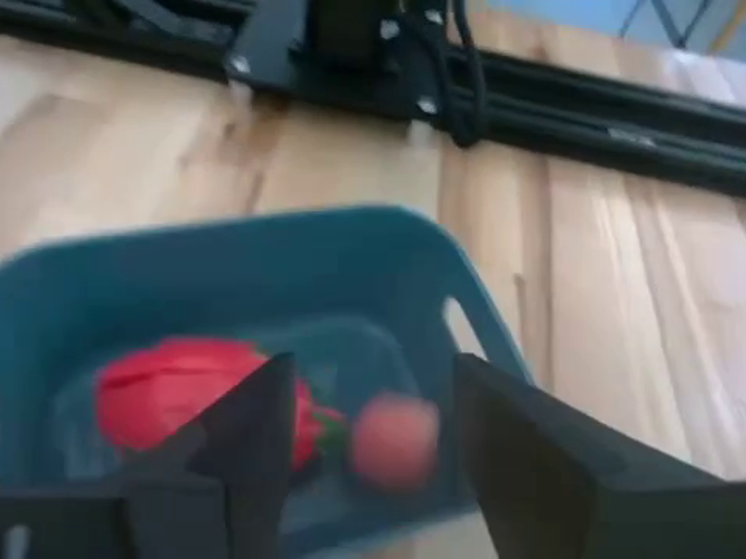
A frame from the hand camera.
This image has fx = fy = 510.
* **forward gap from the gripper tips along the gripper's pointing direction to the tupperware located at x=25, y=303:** 1.8in
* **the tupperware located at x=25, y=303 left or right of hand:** left
